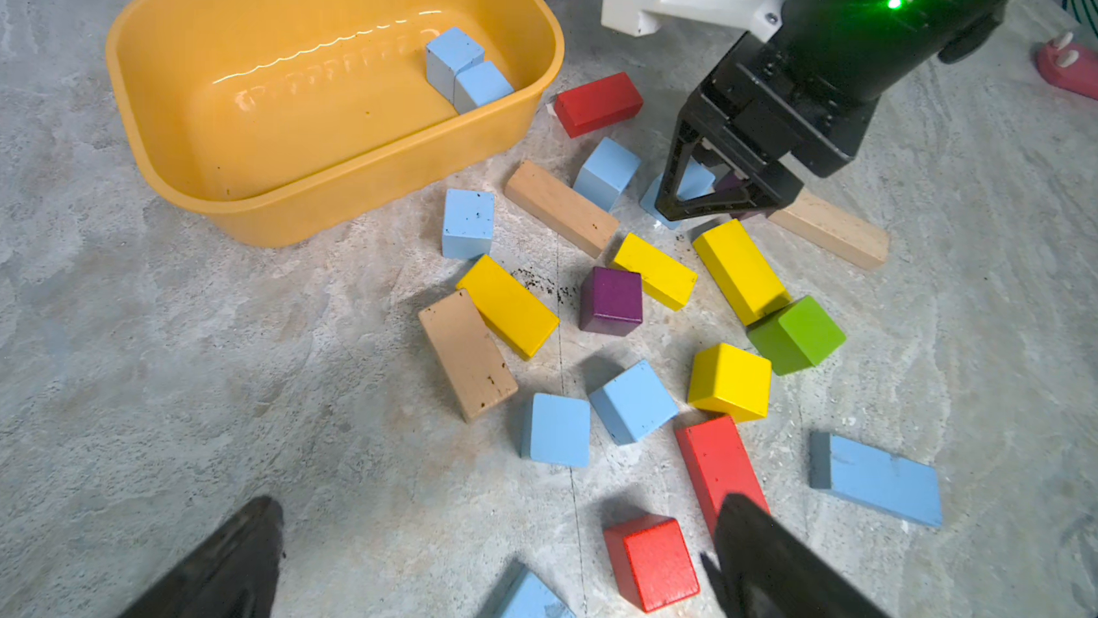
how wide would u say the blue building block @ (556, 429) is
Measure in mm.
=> 33 millimetres
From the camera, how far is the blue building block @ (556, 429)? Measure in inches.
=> 8.5 inches
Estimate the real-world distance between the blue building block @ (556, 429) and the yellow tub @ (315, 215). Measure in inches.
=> 6.6 inches
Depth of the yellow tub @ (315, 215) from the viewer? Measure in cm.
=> 24.4 centimetres
